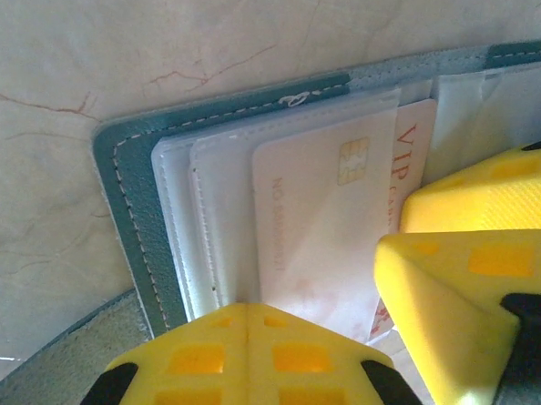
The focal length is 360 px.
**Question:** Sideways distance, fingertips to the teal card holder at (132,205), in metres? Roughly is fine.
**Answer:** Left by 0.02 metres

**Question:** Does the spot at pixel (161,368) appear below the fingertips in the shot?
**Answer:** Yes

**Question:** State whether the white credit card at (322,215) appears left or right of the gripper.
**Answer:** Right

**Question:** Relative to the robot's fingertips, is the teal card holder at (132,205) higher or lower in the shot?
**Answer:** Higher

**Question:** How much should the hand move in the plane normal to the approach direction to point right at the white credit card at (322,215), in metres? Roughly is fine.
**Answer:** Right by 0.02 metres, up by 0.03 metres

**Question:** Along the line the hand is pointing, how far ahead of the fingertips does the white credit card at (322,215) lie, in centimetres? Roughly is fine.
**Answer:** 1 centimetre

